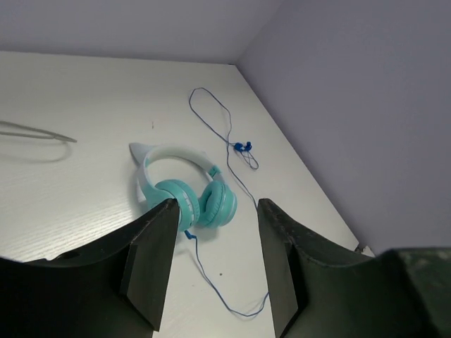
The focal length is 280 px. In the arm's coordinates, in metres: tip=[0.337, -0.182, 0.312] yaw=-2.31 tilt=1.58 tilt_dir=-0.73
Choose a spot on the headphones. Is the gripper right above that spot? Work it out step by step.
Headphones: pixel (215, 203)
Going straight down, the gripper lands at: (87, 315)
Offset right in the image: about 0.140 m
Offset up in the image: about 0.182 m
Image right, in the arm's axes = (cos(yaw), sin(yaw)) = (cos(-2.31), sin(-2.31)) = (-0.674, -0.739)
Image up, in the arm's axes = (-sin(yaw), cos(yaw)) = (0.739, -0.674)
Move = offset right * image right + offset up * image up = 0.140 * (-0.674, -0.739) + 0.182 * (0.739, -0.674) = (0.040, -0.226) m
Target = tip + move = (0.337, -0.182) + (0.040, -0.226) = (0.377, -0.408) m
Length of the move = sqrt(0.040^2 + (-0.226)^2) = 0.230 m
Lined up (within 0.02 m)? 0.230 >= 0.02, so no
